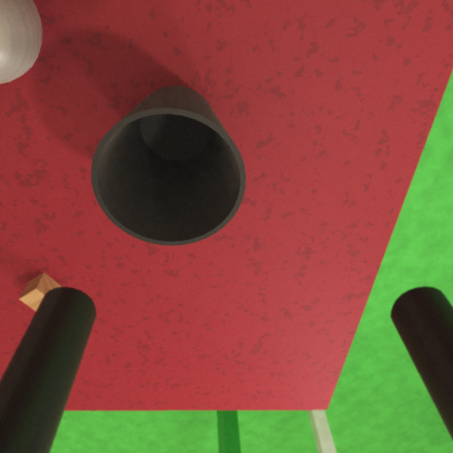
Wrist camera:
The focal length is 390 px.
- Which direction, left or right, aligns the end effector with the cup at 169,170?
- The cup at 169,170 is positioned to the gripper's left.
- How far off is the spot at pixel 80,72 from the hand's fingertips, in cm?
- The spot at pixel 80,72 sits 23 centimeters from the gripper's fingertips.
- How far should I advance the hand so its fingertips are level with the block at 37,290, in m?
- Along where the gripper points, the separation between its tips and the block at 37,290 is 0.18 meters.
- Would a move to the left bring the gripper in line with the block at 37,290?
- Yes
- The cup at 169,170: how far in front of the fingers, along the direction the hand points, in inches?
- The along-axis distance from the fingertips to the cup at 169,170 works out to 8 inches.
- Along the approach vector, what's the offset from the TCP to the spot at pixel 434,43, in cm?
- Projected onto the approach axis, the distance from the fingertips to the spot at pixel 434,43 comes to 21 centimeters.
